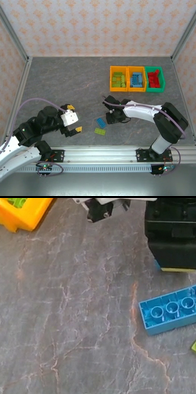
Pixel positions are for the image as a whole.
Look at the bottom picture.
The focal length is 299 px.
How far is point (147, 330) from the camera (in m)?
0.30
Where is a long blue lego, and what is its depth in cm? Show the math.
Location: (175, 308)
Edge pixels: (168, 293), (179, 327)
Apparent span = √((179 − 168)² + (327 − 293)²) = 36 px
Actual span ≈ 3.6 cm
Distance = focal length × actual span / apparent span = 299 × 3.6 / 36 = 29.9 cm
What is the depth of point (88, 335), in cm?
33.8
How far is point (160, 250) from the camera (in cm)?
27.7
